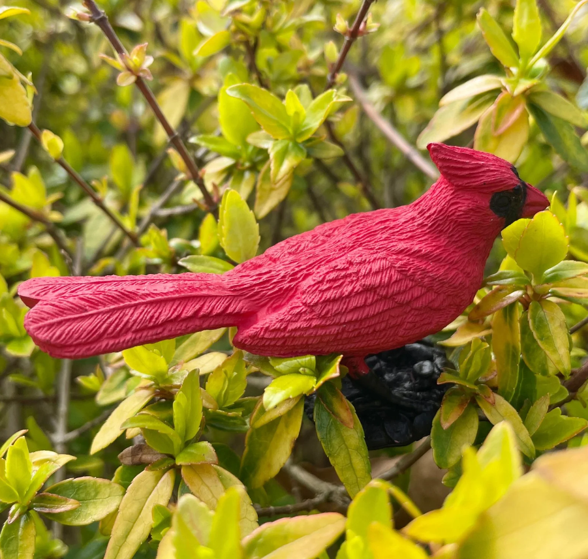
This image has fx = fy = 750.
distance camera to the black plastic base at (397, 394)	11.6 inches
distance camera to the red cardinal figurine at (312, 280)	10.1 inches
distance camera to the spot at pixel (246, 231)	11.9 inches
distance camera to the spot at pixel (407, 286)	10.1 inches
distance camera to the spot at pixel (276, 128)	12.1 inches
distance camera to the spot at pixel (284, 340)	9.9 inches
